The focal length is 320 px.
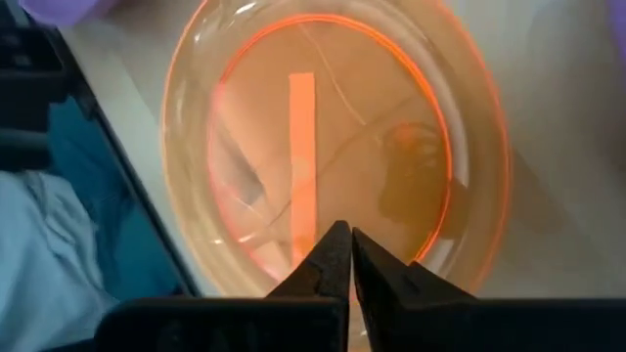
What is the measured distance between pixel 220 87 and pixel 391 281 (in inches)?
5.04

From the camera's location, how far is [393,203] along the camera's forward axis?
0.388ft

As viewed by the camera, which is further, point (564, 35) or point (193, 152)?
point (193, 152)

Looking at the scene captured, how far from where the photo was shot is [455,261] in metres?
0.110

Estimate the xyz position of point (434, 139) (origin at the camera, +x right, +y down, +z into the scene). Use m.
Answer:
(0.041, -0.013, 0.107)

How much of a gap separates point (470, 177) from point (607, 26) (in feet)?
0.165

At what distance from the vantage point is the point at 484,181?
0.331 ft

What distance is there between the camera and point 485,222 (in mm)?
103

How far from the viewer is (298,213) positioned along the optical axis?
0.141 metres

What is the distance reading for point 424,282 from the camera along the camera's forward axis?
64mm

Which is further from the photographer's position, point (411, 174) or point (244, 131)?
point (244, 131)

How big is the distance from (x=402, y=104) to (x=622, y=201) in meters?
0.066

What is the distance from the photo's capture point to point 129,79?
0.202 metres

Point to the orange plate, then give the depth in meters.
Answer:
(336, 147), 0.127 meters

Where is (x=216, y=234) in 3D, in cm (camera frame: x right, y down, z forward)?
(-5.3, 3.1, 17.3)

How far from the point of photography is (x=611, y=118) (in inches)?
3.23

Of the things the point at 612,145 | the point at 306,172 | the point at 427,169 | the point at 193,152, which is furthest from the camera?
the point at 193,152

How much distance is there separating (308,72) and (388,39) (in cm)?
3.4
